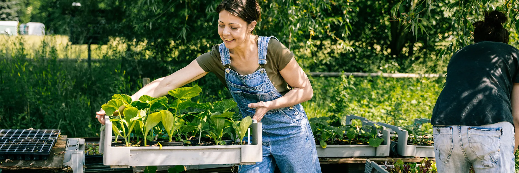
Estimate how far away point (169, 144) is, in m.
1.694
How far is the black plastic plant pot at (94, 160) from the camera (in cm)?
319.1
